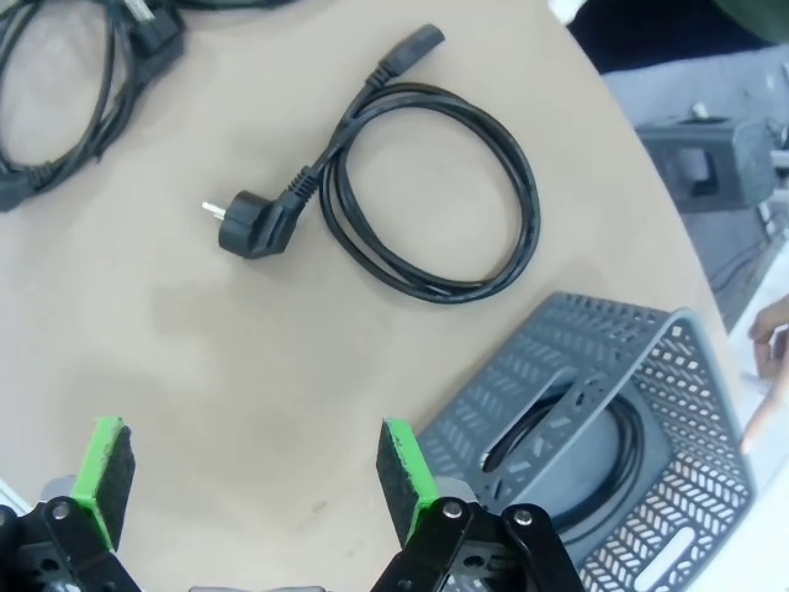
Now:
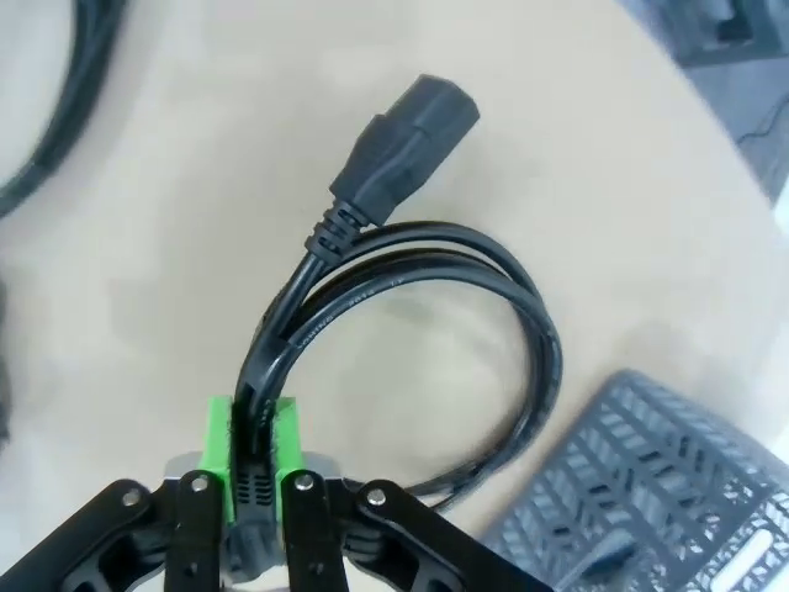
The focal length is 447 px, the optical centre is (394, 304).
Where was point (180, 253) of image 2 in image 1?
[317, 80]
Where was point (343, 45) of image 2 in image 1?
[444, 19]
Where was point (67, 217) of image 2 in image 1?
[255, 33]
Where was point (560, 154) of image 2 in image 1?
[541, 118]
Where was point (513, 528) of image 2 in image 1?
[463, 404]
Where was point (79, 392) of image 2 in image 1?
[185, 145]
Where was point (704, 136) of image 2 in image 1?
[634, 147]
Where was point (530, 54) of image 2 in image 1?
[535, 61]
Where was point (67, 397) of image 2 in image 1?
[171, 146]
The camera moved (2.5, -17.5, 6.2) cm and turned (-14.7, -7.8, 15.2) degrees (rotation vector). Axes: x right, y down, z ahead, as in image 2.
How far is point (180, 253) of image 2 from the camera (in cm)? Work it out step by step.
In image 1: (317, 80)
Lens distortion: too large to triangulate
Estimated depth ≈ 16.7 cm
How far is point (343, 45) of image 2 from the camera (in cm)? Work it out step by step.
In image 1: (444, 19)
Lens distortion: too large to triangulate
Estimated depth ≈ 14.8 cm
